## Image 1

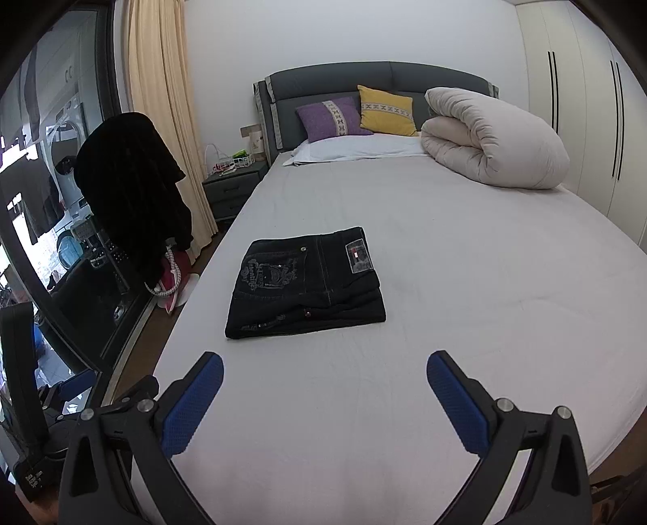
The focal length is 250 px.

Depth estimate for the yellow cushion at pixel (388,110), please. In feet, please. 4.5 ft
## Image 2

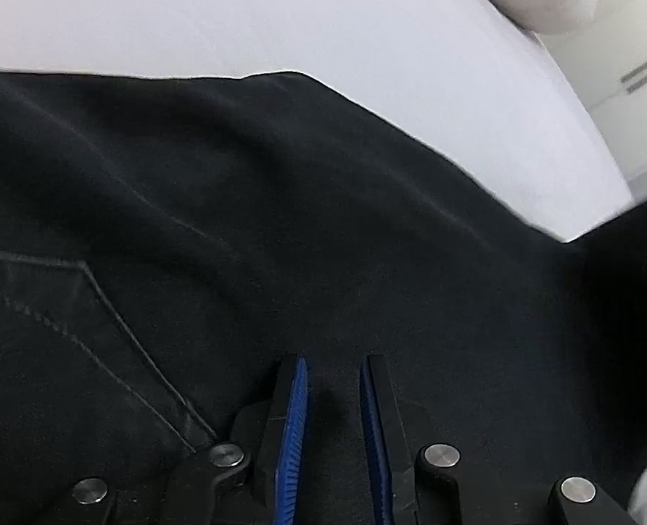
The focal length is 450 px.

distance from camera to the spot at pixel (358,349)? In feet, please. 0.4 ft
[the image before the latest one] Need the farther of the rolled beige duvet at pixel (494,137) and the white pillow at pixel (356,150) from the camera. the white pillow
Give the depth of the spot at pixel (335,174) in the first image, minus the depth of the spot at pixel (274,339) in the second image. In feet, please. 3.1 ft
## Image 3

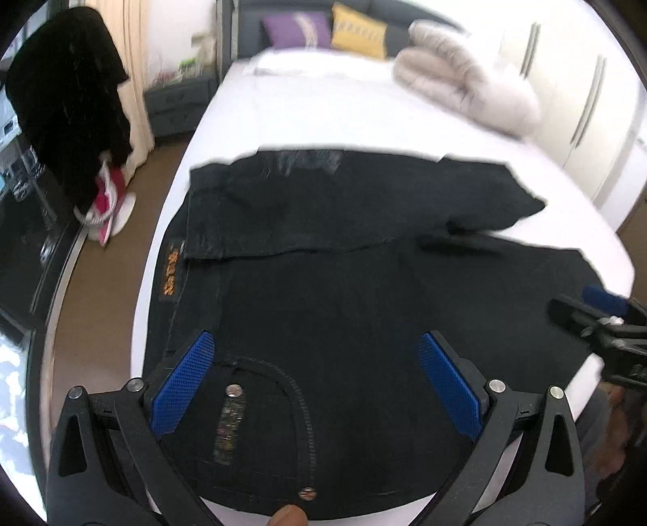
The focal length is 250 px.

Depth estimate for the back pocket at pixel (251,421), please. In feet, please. 0.5 ft
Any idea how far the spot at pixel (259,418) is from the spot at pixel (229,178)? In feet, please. 0.9 ft
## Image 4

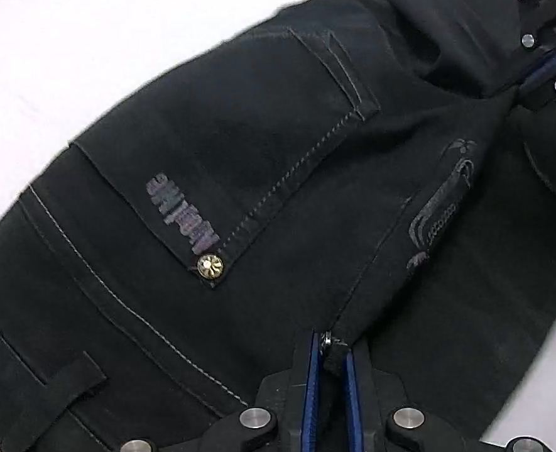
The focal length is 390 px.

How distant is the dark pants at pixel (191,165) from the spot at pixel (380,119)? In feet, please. 0.3 ft
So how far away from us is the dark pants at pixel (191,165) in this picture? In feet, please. 0.5 ft
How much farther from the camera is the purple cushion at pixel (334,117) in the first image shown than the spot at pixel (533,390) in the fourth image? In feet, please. 4.1 ft
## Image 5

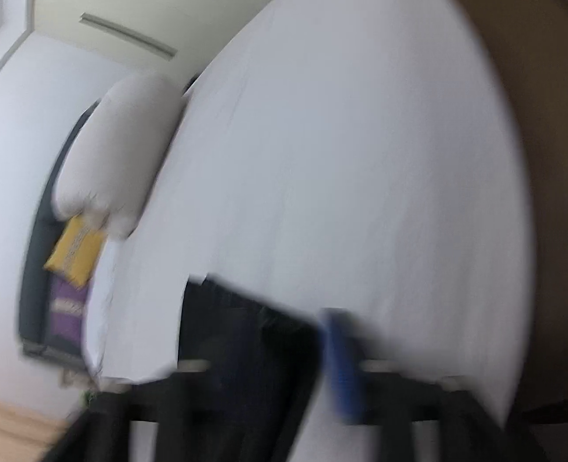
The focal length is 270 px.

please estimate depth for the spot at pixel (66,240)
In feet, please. 4.3 ft
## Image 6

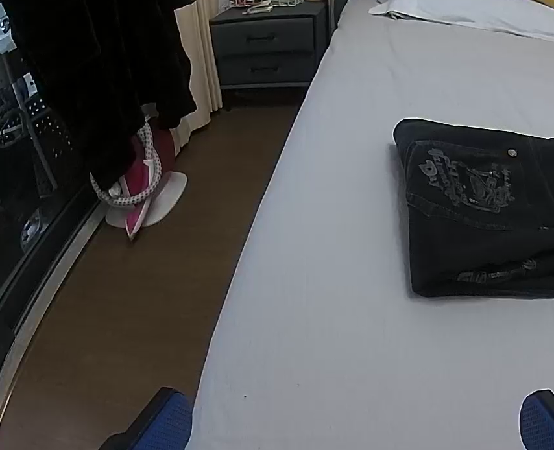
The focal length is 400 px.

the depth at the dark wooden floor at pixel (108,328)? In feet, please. 3.7 ft
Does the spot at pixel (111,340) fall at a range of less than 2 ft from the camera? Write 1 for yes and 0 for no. 0
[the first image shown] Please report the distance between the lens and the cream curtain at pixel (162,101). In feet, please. 3.6 ft
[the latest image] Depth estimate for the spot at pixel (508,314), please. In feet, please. 0.9 ft
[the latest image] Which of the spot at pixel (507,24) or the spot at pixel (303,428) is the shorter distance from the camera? the spot at pixel (303,428)
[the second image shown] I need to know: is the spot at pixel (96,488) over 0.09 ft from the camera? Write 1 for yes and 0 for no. 1
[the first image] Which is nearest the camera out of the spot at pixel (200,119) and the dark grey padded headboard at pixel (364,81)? the dark grey padded headboard at pixel (364,81)
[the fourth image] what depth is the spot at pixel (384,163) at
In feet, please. 0.5 ft
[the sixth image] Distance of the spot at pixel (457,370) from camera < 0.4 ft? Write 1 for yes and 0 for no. 0
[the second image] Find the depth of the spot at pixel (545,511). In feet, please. 0.2 ft
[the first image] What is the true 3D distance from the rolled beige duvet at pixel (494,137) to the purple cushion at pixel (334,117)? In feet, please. 3.4 ft
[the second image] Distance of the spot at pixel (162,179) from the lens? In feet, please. 0.4 ft
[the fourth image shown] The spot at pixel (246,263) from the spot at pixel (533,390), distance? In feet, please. 0.5 ft
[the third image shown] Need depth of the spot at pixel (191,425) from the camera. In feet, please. 0.4 ft
